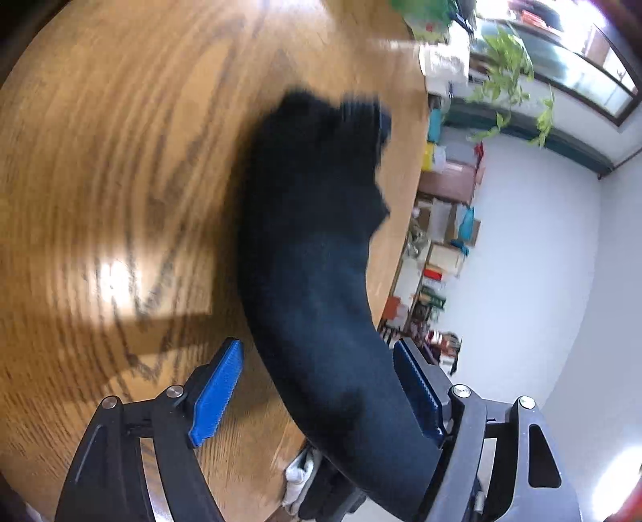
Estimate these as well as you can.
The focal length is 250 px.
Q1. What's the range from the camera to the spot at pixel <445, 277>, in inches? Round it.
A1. 84 inches

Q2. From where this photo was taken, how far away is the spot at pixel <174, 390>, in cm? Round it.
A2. 7 centimetres

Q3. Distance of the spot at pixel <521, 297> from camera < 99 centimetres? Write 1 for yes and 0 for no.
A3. 0

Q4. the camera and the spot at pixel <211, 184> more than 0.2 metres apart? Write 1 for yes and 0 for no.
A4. 0

